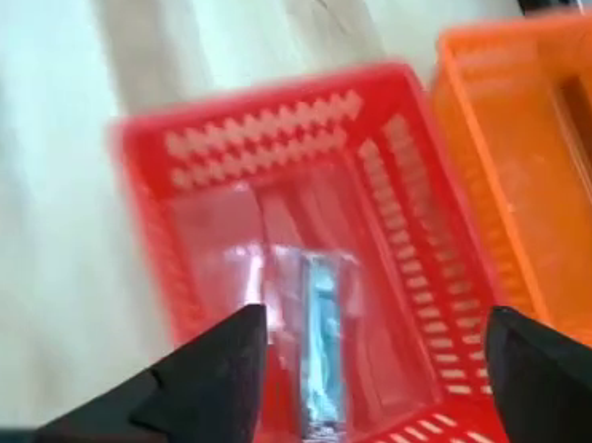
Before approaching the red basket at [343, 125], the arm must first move 0.2 inches left and 0.9 inches up.
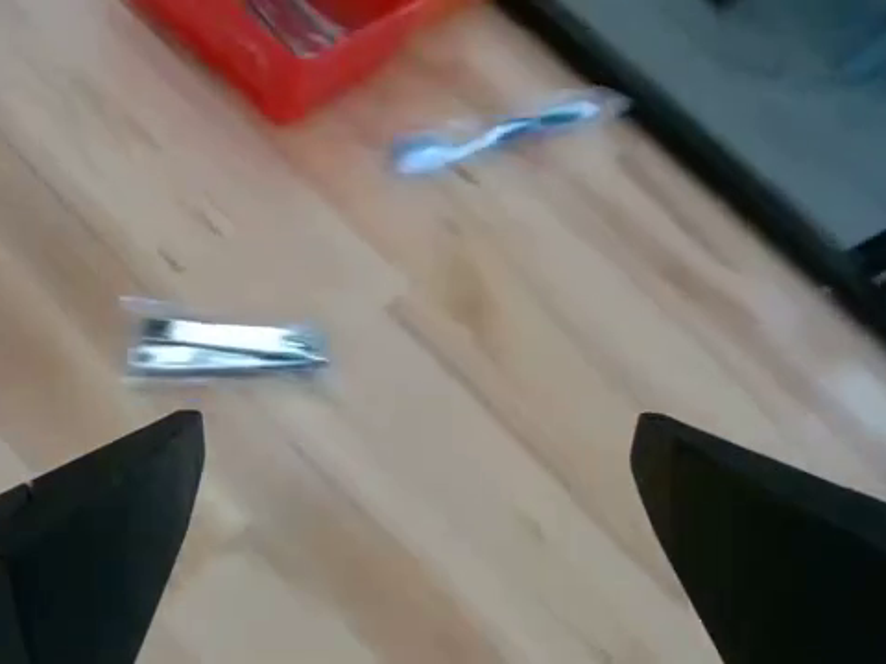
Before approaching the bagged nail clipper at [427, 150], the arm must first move 0.9 inches right and 1.4 inches up.
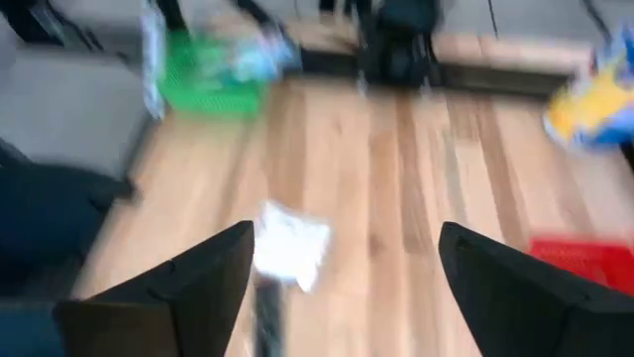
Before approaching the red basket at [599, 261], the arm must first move 12.7 inches right and 6.5 inches down.
